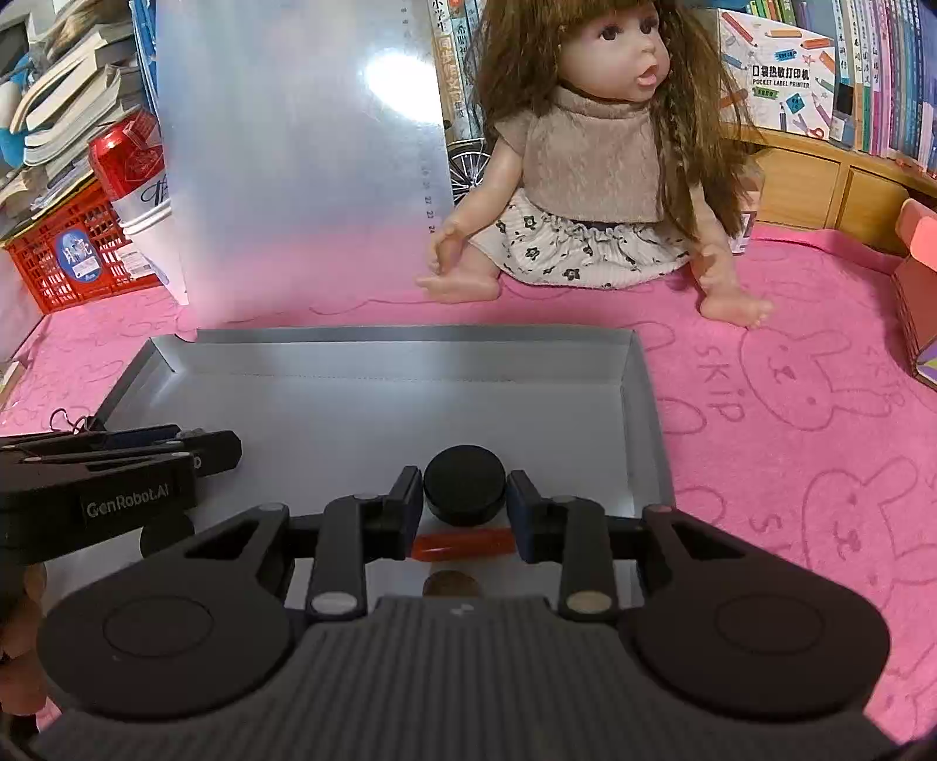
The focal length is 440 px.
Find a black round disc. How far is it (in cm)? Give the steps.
Position in the image: (463, 482)
Endpoints: (464, 445), (464, 526)
Span in the image = 526 - 445 = 81 px
Actual span ≈ 3.0 cm
Depth = focal length × actual span / span in the image = 440 × 3.0 / 81 = 16.3 cm
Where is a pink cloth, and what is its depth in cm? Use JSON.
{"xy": [798, 426], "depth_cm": 17.5}
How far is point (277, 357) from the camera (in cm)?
23.4
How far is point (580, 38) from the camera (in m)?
0.17
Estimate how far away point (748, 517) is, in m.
0.15
